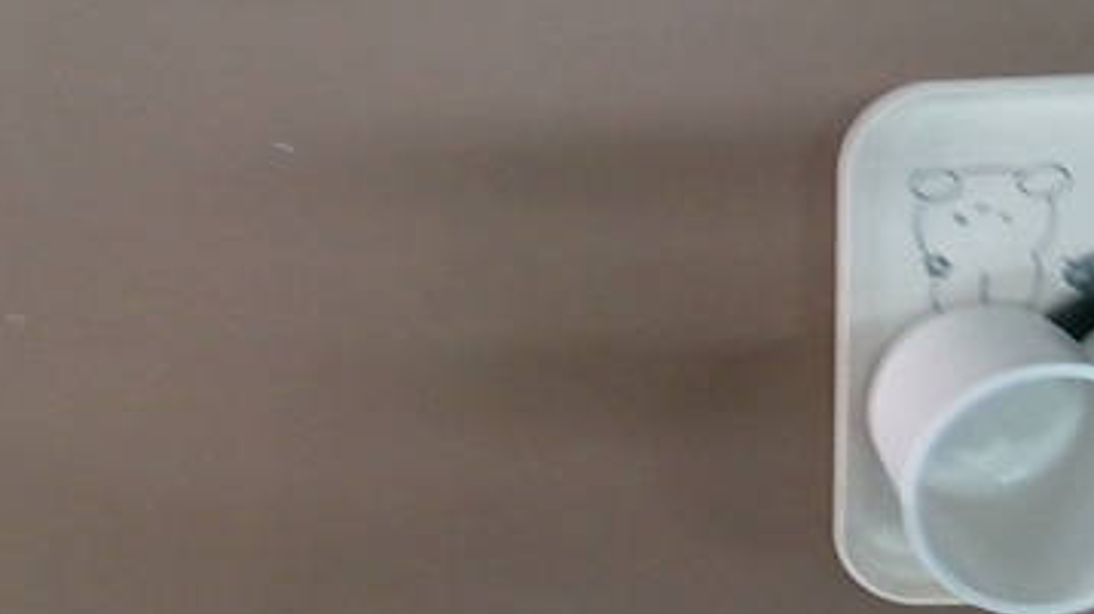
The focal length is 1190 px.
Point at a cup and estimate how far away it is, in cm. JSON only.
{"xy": [1037, 462], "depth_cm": 48.0}
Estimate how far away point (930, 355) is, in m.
0.447
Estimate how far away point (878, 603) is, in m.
0.509
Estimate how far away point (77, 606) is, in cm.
54.9
